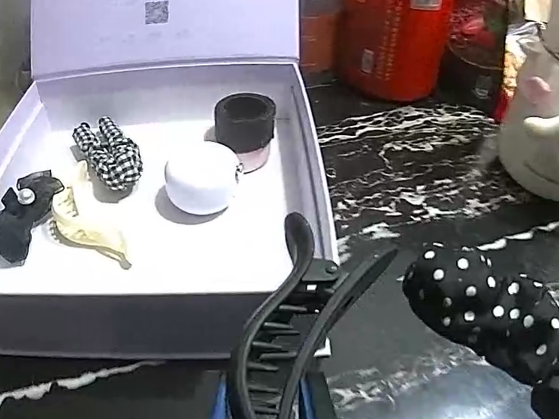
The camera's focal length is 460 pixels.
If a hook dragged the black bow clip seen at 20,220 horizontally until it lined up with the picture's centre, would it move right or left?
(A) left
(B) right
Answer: (B)
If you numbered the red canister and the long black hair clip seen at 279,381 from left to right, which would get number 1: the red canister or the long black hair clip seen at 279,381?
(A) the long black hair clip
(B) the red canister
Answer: (A)
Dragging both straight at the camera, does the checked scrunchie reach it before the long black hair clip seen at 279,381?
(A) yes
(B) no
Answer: (B)
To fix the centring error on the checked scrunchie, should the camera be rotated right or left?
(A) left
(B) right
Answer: (A)
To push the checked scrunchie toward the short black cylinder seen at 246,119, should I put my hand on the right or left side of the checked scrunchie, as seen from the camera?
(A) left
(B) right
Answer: (A)
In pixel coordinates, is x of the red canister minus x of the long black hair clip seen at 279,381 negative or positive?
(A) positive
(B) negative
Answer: (A)
